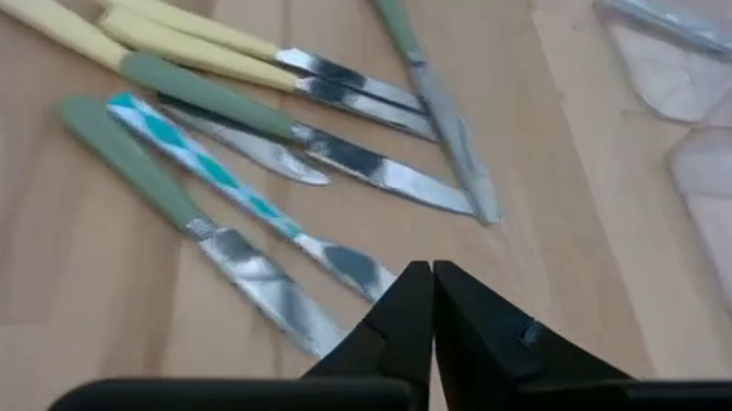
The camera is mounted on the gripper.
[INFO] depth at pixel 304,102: 28 centimetres
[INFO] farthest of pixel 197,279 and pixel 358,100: pixel 358,100
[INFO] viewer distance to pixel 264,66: 28 centimetres
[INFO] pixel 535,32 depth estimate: 36 centimetres
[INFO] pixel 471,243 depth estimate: 26 centimetres
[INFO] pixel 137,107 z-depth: 24 centimetres
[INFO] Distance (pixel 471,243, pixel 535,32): 20 centimetres
